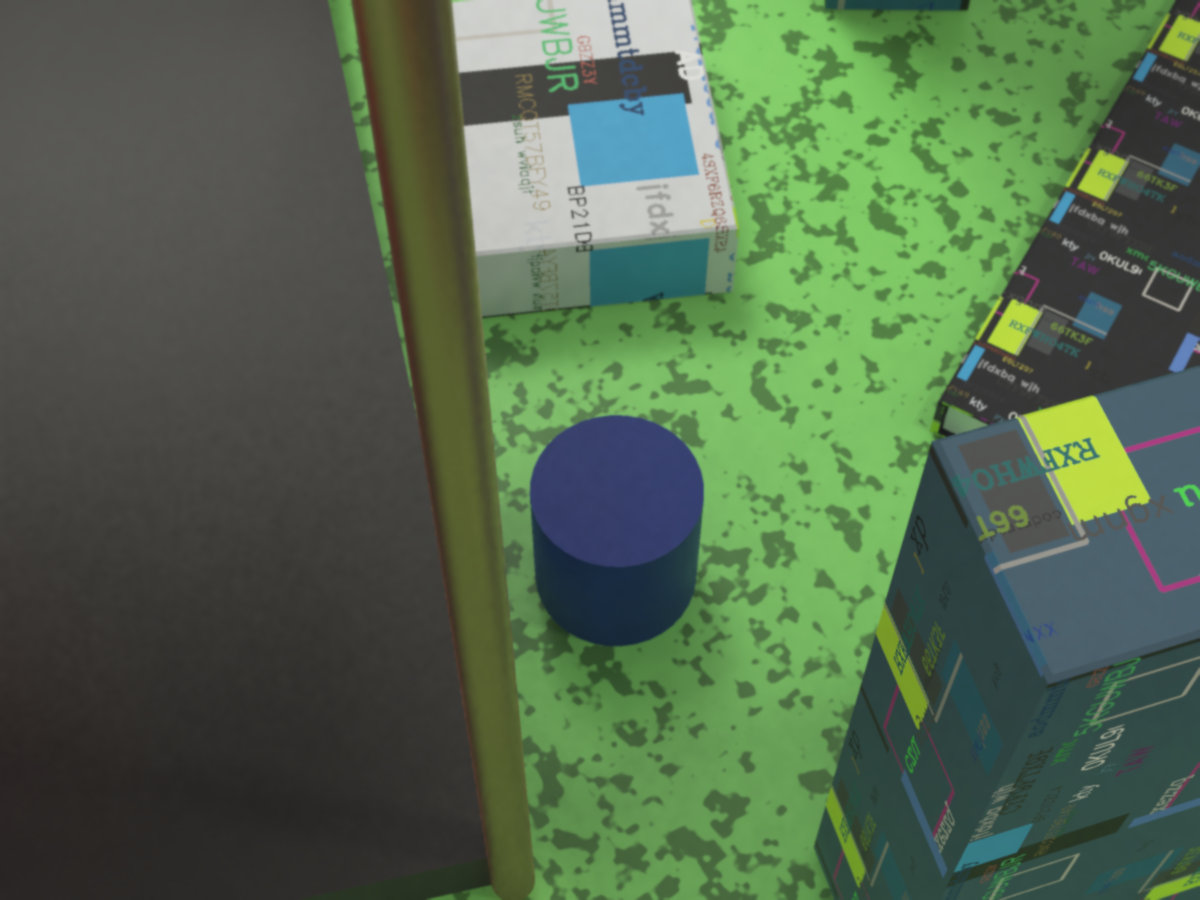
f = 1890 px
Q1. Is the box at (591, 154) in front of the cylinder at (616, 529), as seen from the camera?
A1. No.

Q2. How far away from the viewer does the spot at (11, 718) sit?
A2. Approx. 40.6 centimeters.

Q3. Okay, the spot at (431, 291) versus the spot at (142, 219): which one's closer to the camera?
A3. The spot at (431, 291).

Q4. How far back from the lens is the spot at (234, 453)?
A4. Approx. 44.0 centimeters.

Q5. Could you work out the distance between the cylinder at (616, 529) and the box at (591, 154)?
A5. Approx. 11.4 centimeters.

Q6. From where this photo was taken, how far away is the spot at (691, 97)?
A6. Approx. 48.2 centimeters.

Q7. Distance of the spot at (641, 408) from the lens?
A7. Approx. 46.7 centimeters.

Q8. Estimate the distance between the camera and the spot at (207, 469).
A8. Approx. 43.7 centimeters.

